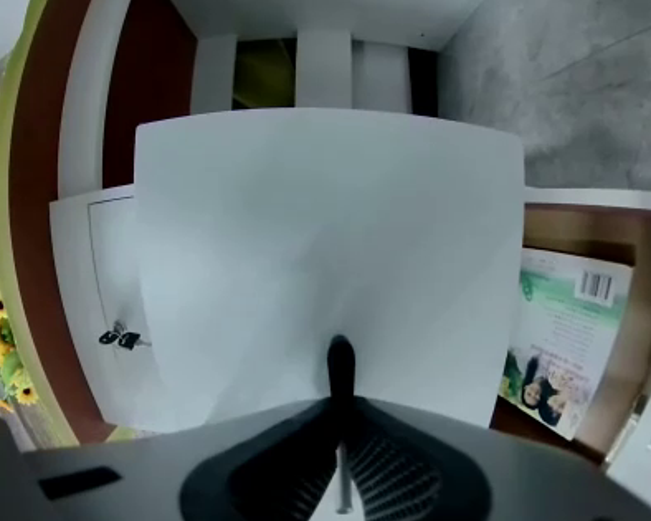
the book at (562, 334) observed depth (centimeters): 20.3
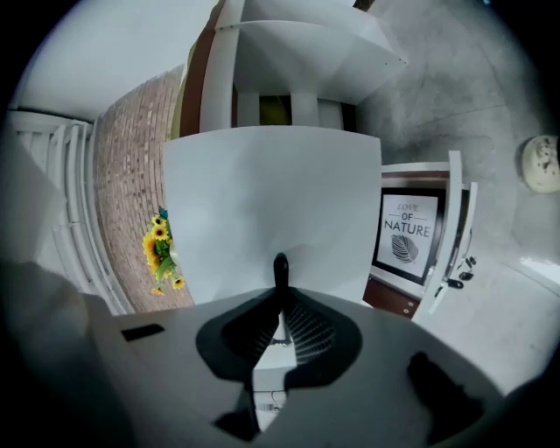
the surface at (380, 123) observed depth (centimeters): 48.0
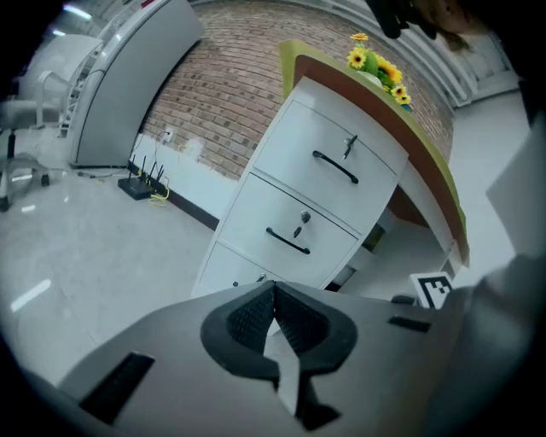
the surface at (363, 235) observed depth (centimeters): 27.1
